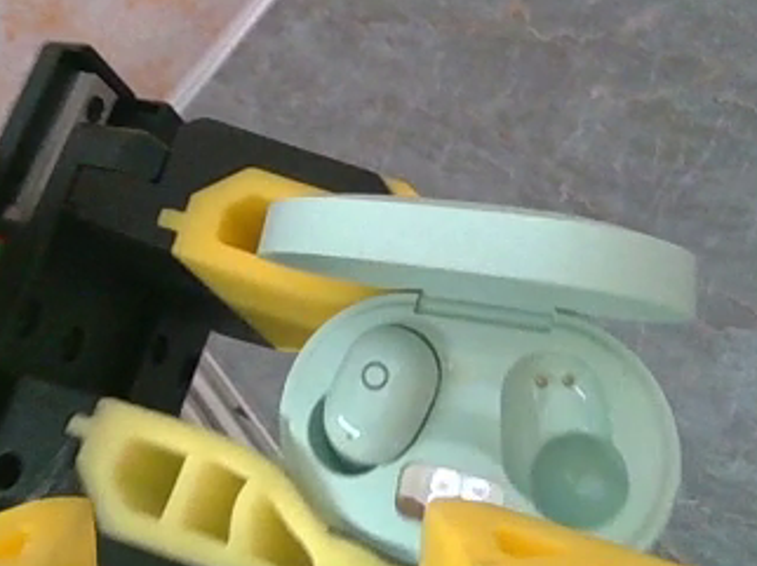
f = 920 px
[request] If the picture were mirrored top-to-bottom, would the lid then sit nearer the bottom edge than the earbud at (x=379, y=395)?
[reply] yes
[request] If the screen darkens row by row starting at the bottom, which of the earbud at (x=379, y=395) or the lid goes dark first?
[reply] the earbud
